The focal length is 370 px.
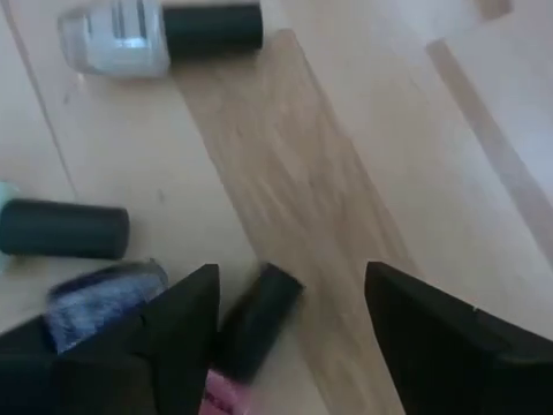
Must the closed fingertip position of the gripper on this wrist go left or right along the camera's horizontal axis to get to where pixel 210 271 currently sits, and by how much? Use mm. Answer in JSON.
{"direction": "left", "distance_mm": 24}

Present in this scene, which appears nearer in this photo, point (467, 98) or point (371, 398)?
point (371, 398)

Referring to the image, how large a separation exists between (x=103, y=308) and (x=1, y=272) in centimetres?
3.1

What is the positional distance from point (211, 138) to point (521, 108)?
0.12 m

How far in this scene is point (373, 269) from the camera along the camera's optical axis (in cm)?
10.3

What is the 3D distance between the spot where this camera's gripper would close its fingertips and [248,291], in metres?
0.01

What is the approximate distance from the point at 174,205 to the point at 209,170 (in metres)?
0.02

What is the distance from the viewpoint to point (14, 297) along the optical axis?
107 mm

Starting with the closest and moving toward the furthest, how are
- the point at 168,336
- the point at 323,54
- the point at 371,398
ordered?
the point at 168,336 < the point at 371,398 < the point at 323,54

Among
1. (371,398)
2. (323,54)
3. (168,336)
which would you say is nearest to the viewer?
(168,336)

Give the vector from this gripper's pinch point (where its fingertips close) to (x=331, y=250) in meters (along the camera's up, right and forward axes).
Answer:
(0.006, 0.012, 0.013)

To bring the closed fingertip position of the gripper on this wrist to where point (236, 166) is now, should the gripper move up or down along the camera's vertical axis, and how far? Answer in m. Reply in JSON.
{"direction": "up", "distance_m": 0.034}

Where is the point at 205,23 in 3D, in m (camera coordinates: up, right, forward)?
(0.058, -0.022, 0.116)

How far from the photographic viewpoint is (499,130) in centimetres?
13.9

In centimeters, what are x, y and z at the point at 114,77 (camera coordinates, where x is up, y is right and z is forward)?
(4.4, -5.5, 12.4)

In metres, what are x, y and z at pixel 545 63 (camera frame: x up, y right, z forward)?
(0.056, 0.104, 0.148)

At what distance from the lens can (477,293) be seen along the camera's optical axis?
4.95 inches

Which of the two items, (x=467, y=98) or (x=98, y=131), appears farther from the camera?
(x=467, y=98)

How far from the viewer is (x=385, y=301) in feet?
0.31

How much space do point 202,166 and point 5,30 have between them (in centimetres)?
8.2

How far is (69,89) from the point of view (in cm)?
12.2

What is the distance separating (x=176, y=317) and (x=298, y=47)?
0.11 metres

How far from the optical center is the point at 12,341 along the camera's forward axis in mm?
93

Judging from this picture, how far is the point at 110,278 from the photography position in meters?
0.10

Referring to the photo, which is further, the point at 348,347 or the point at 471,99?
the point at 471,99

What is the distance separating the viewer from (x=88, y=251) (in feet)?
0.33

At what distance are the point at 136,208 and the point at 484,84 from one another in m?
0.13
